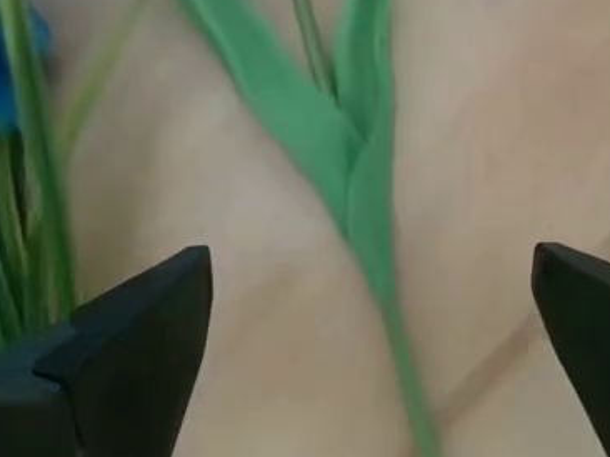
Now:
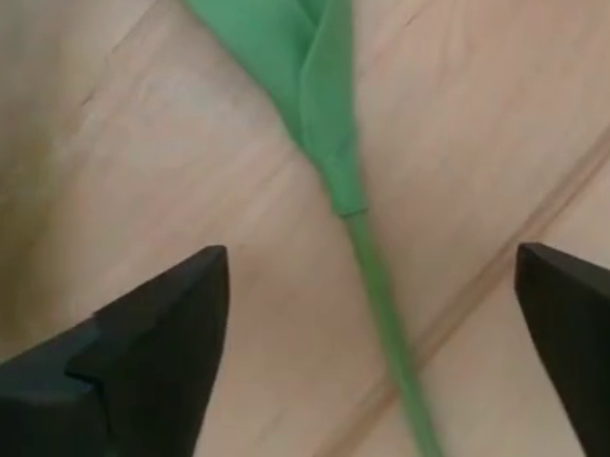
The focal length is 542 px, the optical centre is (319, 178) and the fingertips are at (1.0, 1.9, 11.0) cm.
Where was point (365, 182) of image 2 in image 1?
[400, 274]
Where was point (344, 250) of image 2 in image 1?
[378, 331]
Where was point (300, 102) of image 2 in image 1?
[349, 207]
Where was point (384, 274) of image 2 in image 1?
[413, 350]
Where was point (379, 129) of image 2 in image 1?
[411, 231]
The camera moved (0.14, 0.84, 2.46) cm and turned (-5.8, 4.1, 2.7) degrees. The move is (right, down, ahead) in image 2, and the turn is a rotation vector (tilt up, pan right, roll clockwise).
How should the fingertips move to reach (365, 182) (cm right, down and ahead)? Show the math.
In image 1: (400, 274)
Lens distortion: small
Without the rotation = (400, 274) rotated by (5.8, -4.1, -2.7) degrees = (363, 215)
Disparity in y = 215 − 182 = 33 px
Pixels from centre = 215 − 178 = 37 px
Depth = (focal length × move down − pixels from centre × move ahead) / disparity = (542 × 0.84 − 37 × 2.46) / 33 = (455.28 − 91.02) / 33 = 364.26 / 33 = 11.0 cm
Right of the camera = (x − centre x) × depth / focal length = (365 − 319) × 11.0 / 542 = 0.9 cm
Down from the camera = (y − centre y) × depth / focal length = (182 − 178) × 11.0 / 542 = 0.1 cm
From the fingertips = (right, down, depth) − fingertips = (0.9, 0.1, 11.0) − (1.0, 1.9, 11.0) = (-0.1, -1.8, 0.0) cm
If I closed now, would that point be between the fingertips? maybe
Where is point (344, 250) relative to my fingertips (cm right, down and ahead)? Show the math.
In image 1: (378, 331)
Lens distortion: small
Without the rotation = (378, 331) rotated by (5.8, -4.1, -2.7) degrees = (344, 271)
Disparity in y = 271 − 250 = 21 px
Pixels from centre = 271 − 178 = 93 px
Depth = (focal length × move down − pixels from centre × move ahead) / disparity = (542 × 0.84 − 93 × 2.46) / 21 = (455.28 − 228.78) / 21 = 226.5 / 21 = 10.8 cm
Right of the camera = (x − centre x) × depth / focal length = (344 − 319) × 10.8 / 542 = 0.5 cm
Down from the camera = (y − centre y) × depth / focal length = (250 − 178) × 10.8 / 542 = 1.4 cm
From the fingertips = (right, down, depth) − fingertips = (0.5, 1.4, 10.8) − (1.0, 1.9, 11.0) = (-0.5, -0.5, -0.2) cm
If I closed now, would that point be between the fingertips? yes
